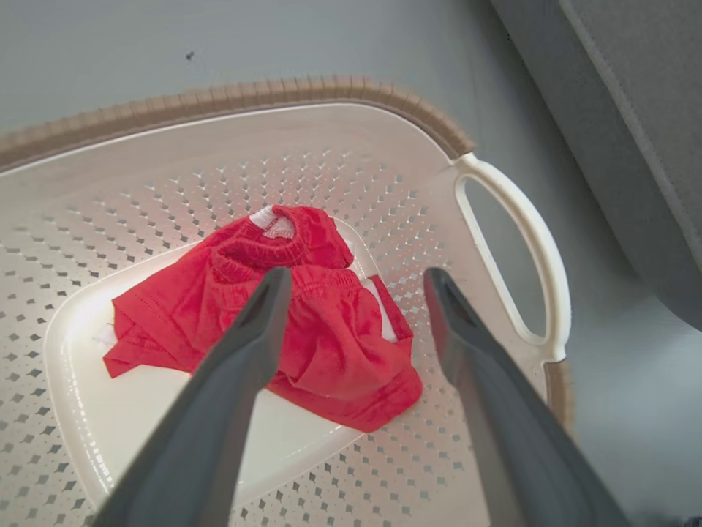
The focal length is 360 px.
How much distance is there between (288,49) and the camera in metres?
0.339

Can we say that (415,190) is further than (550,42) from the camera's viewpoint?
No

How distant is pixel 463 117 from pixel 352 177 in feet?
0.683

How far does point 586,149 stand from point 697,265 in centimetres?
13.6

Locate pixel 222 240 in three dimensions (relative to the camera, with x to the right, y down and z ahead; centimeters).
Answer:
(-8.5, -1.6, 24.2)

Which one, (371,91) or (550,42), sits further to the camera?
(550,42)

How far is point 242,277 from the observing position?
223 millimetres

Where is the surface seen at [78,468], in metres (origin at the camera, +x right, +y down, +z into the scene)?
(-0.175, 0.131, 0.232)

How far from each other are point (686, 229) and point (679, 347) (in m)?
0.218

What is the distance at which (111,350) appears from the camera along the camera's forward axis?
0.815ft

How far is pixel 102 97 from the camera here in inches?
11.64

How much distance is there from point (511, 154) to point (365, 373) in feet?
0.998

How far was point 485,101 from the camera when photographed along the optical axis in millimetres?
385

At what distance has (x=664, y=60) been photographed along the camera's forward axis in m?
0.224

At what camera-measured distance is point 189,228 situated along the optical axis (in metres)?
0.251

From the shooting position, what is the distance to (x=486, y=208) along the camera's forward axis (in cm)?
35.7

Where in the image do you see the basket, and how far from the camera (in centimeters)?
[196, 109], 16.1 centimeters

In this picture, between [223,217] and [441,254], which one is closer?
[441,254]
